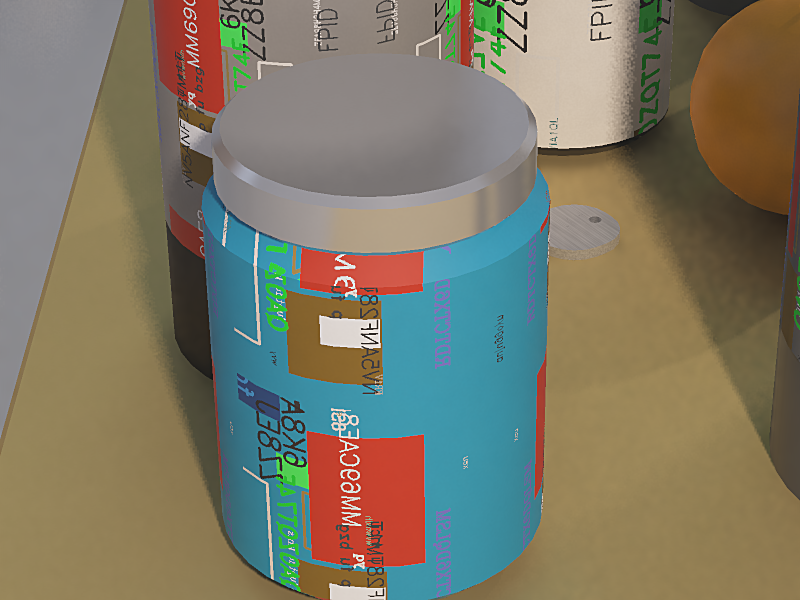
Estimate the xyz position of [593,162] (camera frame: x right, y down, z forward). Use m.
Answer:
(0.064, -0.045, 0.753)

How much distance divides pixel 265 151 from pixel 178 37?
8.8cm

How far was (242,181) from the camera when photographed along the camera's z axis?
1.675ft

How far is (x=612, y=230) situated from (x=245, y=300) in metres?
0.21

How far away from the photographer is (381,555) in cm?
54.5

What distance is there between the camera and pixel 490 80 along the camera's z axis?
54.6cm

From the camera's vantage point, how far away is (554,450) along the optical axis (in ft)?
2.02

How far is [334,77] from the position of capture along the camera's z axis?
0.55 meters

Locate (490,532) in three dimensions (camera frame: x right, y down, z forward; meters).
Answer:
(0.022, 0.056, 0.554)

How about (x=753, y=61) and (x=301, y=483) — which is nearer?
(x=301, y=483)

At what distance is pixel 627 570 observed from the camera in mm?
572

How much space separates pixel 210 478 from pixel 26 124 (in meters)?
2.24

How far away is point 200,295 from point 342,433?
0.392 ft

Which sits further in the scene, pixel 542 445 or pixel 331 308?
pixel 542 445

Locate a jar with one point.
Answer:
(378, 325)

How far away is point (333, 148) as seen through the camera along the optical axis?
518mm

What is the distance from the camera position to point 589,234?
706 millimetres

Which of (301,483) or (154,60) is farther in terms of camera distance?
(154,60)
